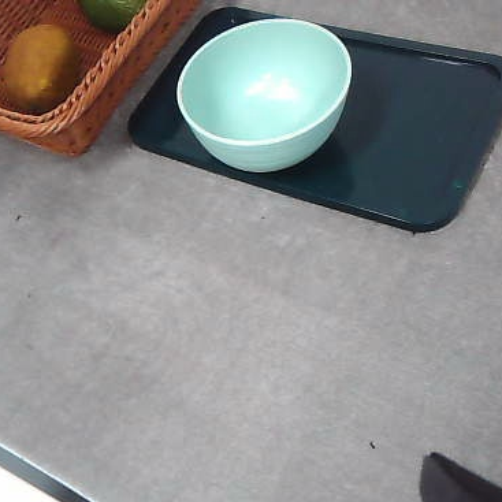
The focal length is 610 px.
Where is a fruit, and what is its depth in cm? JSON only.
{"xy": [41, 67], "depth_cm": 48.8}
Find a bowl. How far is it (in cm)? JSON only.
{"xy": [263, 88], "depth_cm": 47.2}
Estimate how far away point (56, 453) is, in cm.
39.2
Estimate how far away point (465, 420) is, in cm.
34.9
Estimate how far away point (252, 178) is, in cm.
45.8
